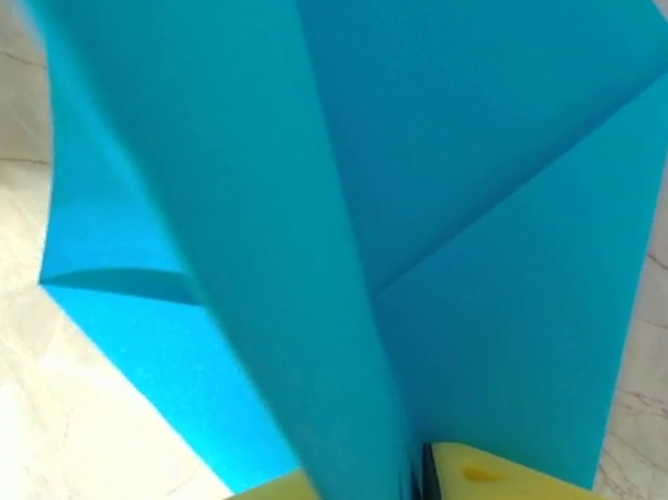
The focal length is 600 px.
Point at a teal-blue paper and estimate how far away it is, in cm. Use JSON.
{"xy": [366, 117], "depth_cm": 7.5}
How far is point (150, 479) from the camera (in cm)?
11.8
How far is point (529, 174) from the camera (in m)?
0.073
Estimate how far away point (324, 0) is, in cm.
7.1
